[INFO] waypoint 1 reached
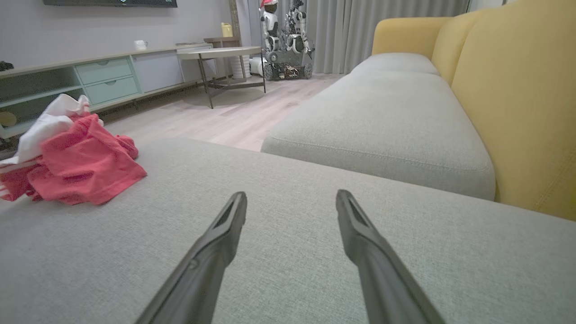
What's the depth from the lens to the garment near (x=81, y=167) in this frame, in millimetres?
316 millimeters
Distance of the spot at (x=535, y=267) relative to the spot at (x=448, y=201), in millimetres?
115 millimeters
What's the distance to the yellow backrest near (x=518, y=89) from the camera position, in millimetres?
470 millimeters
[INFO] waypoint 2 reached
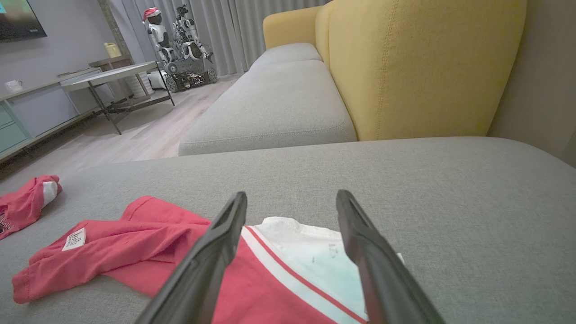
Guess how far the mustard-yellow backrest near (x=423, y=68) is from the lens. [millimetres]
463 millimeters
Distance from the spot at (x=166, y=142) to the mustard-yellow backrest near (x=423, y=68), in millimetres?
1637 millimeters
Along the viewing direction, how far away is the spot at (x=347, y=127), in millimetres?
652 millimeters
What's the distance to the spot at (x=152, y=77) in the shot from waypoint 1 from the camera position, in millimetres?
2067 millimeters
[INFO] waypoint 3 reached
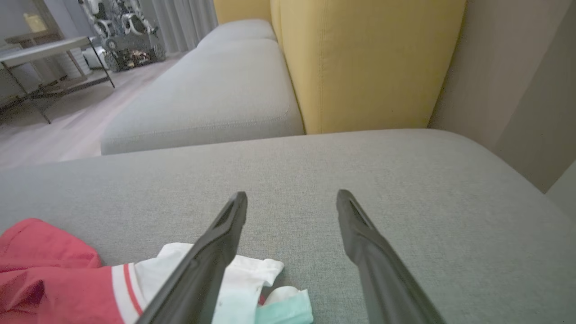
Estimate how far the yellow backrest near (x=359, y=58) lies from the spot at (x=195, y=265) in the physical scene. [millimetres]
488 millimeters
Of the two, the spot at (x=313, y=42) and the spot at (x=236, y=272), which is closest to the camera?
the spot at (x=236, y=272)
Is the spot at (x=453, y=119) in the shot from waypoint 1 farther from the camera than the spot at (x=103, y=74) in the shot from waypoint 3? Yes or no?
no
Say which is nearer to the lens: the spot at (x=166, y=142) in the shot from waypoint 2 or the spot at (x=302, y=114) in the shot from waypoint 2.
the spot at (x=302, y=114) in the shot from waypoint 2
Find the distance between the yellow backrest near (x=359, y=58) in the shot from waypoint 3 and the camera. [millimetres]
437 millimeters
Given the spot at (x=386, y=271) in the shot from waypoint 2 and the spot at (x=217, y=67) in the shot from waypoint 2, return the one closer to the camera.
the spot at (x=386, y=271) in the shot from waypoint 2
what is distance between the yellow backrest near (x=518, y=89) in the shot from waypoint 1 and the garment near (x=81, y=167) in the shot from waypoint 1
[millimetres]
854 millimeters
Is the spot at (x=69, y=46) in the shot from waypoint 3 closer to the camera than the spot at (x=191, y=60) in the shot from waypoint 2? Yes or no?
yes
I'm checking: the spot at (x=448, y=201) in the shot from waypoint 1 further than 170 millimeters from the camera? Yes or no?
yes
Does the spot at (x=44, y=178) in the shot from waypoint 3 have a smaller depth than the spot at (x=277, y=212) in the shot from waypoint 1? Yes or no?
no
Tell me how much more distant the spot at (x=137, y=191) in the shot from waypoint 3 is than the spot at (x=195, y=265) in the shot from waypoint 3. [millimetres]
248 millimeters
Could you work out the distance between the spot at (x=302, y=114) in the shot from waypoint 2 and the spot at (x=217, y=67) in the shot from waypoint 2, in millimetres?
3515 millimeters
